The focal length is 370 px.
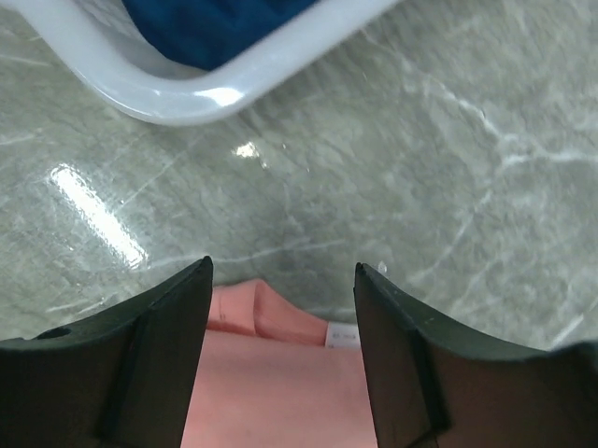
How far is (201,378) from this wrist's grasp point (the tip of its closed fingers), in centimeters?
8.9

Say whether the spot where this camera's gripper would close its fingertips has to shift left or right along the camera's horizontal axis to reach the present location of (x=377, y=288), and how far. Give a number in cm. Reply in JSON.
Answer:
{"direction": "right", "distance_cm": 3.1}

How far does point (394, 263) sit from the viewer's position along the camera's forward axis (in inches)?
9.85

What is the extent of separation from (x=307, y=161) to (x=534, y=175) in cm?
16.5

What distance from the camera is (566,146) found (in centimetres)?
25.9

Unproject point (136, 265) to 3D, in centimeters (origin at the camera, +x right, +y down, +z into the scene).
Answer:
(-9.8, 2.4, 22.3)

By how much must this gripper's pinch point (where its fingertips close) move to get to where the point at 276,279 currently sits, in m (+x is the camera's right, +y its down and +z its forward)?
(-0.008, 0.017, 0.089)

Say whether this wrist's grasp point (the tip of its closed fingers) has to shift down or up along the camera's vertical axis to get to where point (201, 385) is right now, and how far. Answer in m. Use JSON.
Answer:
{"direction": "down", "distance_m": 0.066}

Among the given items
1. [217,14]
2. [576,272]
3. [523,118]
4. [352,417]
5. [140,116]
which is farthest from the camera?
[576,272]

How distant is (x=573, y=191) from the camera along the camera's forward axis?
0.265 metres

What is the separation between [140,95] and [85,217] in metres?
0.134

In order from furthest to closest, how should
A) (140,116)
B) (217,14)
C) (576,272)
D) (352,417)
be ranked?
(576,272) → (352,417) → (217,14) → (140,116)

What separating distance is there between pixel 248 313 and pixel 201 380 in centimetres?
4.7

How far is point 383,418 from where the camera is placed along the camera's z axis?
0.100 meters

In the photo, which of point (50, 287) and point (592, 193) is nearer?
point (50, 287)

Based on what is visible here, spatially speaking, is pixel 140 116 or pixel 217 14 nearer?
pixel 140 116

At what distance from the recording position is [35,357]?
50 mm

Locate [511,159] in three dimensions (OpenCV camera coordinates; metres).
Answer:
(0.150, -0.047, 0.254)

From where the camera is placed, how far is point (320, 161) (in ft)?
0.761

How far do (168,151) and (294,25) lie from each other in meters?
0.126

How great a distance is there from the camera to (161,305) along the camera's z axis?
96 mm

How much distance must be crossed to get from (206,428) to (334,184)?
0.159m

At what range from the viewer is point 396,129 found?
23.7cm

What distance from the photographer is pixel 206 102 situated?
0.114m

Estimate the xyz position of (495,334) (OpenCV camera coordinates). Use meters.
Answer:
(0.148, 0.081, 0.272)

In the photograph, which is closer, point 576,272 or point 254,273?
point 254,273

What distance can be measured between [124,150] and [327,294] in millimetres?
154
